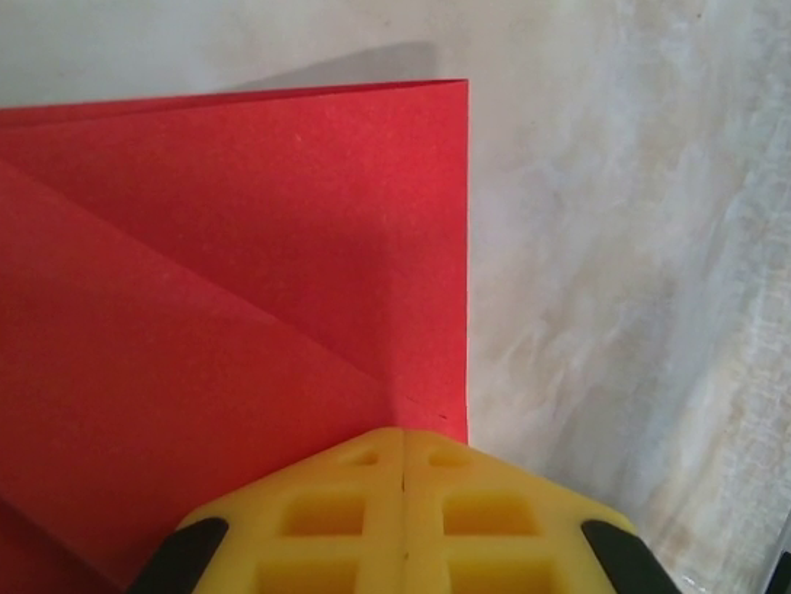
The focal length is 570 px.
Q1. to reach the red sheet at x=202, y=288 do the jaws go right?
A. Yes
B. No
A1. B. No

